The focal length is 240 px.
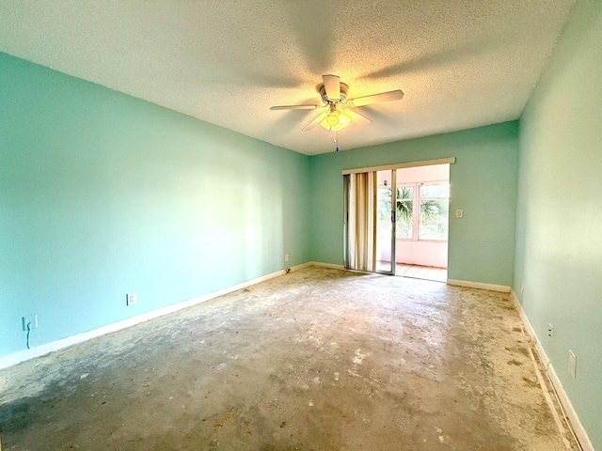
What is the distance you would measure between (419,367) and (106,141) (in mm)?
3471

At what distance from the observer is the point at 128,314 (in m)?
2.54

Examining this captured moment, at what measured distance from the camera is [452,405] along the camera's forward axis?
4.67 ft

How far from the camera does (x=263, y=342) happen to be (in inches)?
86.3

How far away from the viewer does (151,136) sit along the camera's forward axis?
2.72 metres

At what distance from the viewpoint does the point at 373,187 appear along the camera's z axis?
14.9ft

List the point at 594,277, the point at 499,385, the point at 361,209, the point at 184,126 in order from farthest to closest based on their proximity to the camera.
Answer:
the point at 361,209, the point at 184,126, the point at 499,385, the point at 594,277

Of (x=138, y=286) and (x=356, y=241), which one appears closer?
(x=138, y=286)

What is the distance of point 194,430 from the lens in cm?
129

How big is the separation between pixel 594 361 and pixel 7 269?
149 inches

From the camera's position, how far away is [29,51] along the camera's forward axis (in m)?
1.82

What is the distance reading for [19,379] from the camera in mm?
1713

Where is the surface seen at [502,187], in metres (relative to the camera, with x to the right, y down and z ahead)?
(2.90, -0.55, 3.41)

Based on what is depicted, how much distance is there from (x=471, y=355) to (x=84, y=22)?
3.69 m

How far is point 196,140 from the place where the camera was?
3.14m

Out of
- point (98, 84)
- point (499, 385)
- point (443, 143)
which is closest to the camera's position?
point (499, 385)

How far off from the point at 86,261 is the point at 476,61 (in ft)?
12.8

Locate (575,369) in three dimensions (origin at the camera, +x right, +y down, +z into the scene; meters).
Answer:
(1.53, 0.80, 1.32)

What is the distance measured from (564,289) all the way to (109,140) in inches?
155

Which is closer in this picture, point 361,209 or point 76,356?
point 76,356

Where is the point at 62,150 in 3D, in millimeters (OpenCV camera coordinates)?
(-2121, -665, 2113)

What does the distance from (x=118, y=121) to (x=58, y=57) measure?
0.61 metres

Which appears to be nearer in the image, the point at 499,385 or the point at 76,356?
the point at 499,385
